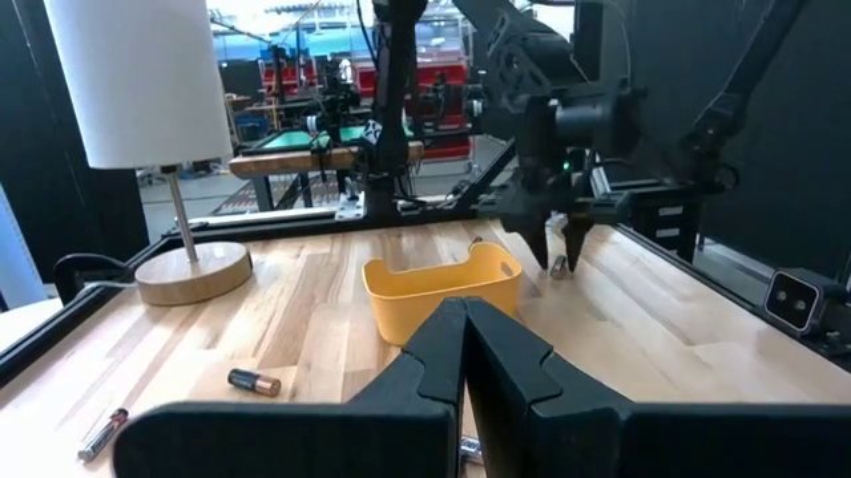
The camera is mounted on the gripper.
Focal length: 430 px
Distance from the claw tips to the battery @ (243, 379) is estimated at 12.9 inches.
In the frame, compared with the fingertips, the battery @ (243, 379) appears lower.
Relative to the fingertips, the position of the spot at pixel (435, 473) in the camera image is lower.
